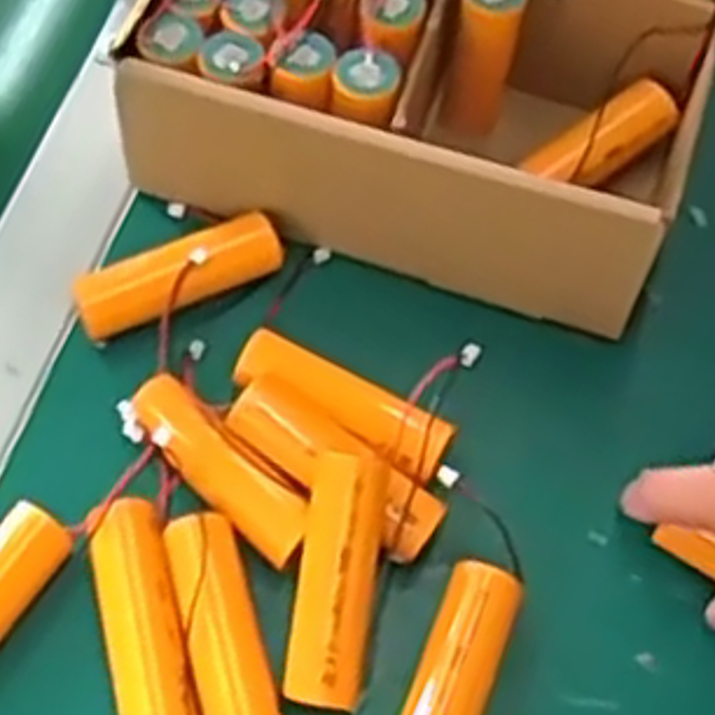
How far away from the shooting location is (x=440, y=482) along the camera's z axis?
0.459 metres

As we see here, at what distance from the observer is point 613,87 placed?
1.738 ft

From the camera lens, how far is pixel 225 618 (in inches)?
17.21

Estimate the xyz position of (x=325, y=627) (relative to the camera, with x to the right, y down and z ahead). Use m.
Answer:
(-0.009, 0.076, 0.430)

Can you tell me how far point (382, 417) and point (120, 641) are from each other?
107 millimetres

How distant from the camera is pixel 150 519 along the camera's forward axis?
45.1cm

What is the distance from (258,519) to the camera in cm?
45.4

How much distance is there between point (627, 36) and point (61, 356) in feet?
0.729

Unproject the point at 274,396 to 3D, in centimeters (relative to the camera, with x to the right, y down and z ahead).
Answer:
(-2.6, 1.2, 46.5)

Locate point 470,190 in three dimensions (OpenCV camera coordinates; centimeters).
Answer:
(3.5, -5.2, 45.7)

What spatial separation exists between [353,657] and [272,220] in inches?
6.10

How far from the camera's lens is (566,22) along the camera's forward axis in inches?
19.96

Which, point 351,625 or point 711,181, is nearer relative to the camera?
point 351,625

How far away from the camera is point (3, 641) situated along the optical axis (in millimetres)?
438

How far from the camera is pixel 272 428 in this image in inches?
18.07

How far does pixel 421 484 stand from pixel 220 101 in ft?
0.444

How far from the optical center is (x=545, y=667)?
46.0 centimetres

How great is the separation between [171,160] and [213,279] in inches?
1.81

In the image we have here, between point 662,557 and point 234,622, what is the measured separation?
0.135 m
